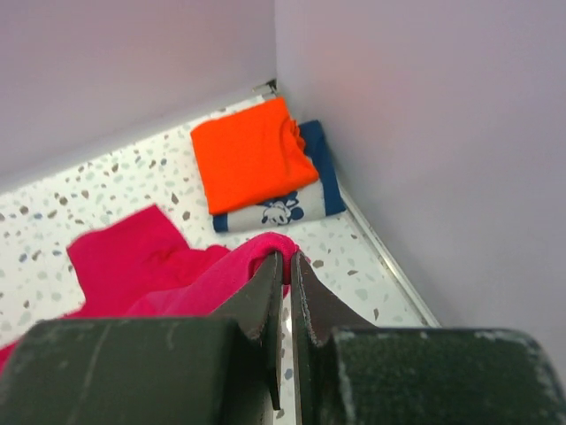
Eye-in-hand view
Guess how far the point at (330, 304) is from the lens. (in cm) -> 8.8 centimetres.
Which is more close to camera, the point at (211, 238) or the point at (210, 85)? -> The point at (211, 238).
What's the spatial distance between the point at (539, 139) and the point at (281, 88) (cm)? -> 59.7 centimetres.
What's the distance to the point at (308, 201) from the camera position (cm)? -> 61.5 centimetres.
